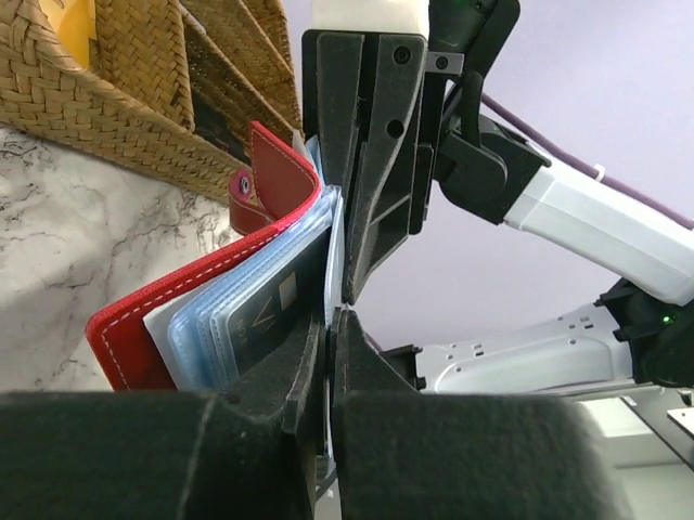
How far is the fingertip position from the thin dark credit card? In centimeters, please.
That's about 3.3 cm.
How far do the fingertips need to slide left or right to match up with the wicker basket at (133, 127)? In centimeters, please.
10.6 cm left or so.
If you want to line up with the red card holder at (124, 347), is it a left or a right move?
My answer: left.
